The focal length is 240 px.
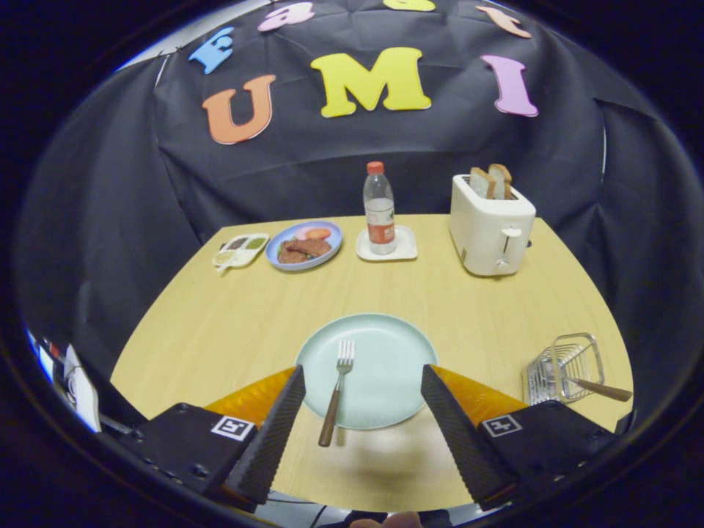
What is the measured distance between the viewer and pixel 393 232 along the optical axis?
508 millimetres

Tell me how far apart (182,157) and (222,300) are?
78.5cm

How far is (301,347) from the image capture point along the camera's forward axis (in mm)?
325

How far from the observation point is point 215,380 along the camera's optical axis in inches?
11.92

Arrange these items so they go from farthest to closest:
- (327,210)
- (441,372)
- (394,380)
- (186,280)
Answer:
(327,210), (186,280), (394,380), (441,372)

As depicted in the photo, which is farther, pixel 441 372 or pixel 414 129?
pixel 414 129

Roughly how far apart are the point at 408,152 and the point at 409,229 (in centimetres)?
29.6

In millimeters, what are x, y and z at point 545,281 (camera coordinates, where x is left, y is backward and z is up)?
(-408, -374, -42)

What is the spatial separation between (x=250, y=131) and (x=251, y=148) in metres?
0.076

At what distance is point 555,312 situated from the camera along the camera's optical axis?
1.012ft

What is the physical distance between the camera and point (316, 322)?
0.402 meters

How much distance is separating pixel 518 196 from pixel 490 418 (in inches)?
17.82

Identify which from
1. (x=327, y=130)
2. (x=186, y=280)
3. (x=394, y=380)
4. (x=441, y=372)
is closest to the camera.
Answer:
(x=441, y=372)

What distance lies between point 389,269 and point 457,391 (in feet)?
1.352

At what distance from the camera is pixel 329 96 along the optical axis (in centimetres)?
55.2

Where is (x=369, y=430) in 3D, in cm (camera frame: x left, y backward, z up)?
(-1.9, -22.3, -23.9)

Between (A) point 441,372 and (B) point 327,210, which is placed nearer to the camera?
(A) point 441,372

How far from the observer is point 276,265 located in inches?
20.68

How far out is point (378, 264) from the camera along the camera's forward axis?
518mm

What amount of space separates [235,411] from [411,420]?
250 millimetres

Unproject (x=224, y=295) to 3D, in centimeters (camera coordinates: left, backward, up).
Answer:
(30.2, -49.7, -8.5)

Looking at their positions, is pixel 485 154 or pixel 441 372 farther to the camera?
pixel 485 154

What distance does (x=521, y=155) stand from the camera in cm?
54.7
